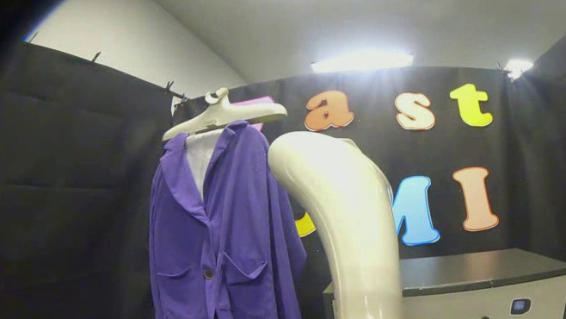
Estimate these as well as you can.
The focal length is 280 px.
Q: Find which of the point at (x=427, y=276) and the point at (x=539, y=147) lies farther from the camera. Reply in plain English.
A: Of the point at (x=427, y=276) and the point at (x=539, y=147), the more distant from the viewpoint is the point at (x=539, y=147).
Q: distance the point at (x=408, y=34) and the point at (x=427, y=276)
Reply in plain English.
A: The direct distance between the point at (x=408, y=34) and the point at (x=427, y=276) works out to 112.6 in.
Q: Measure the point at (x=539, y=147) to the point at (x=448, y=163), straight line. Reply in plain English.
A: The vector from the point at (x=539, y=147) to the point at (x=448, y=163) has a length of 15.6 in.
